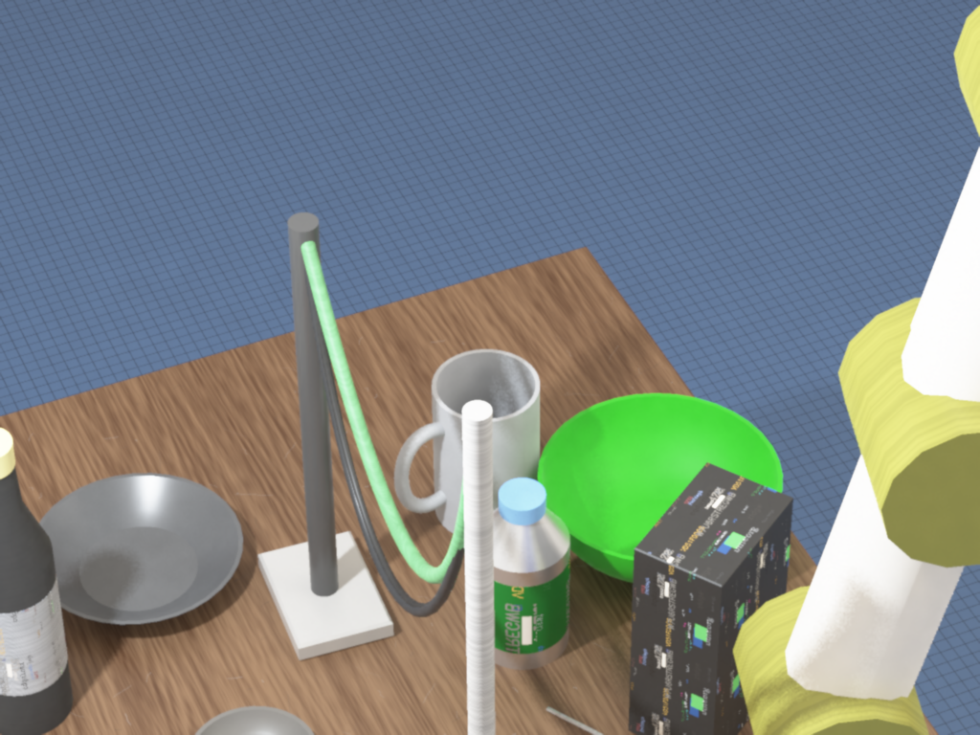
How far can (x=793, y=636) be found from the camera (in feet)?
6.139

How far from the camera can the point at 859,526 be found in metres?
1.786

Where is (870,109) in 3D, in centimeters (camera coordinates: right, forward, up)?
(42.1, 361.3, 28.5)

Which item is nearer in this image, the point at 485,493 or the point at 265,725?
the point at 485,493

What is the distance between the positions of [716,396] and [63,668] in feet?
4.251

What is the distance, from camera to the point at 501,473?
2180 millimetres

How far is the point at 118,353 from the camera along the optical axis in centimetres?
332.0

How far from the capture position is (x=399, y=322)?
239.0 centimetres

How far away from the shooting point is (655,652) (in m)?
2.030

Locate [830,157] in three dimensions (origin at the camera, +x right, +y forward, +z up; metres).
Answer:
(0.370, 3.550, 0.228)

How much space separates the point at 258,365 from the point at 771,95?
1.397m

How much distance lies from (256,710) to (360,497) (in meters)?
0.184

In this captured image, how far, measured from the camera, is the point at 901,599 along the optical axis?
5.891 ft

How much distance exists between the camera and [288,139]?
11.750ft

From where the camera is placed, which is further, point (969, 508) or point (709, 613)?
point (709, 613)

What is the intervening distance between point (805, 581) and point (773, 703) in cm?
32.7

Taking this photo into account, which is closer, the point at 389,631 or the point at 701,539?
the point at 701,539
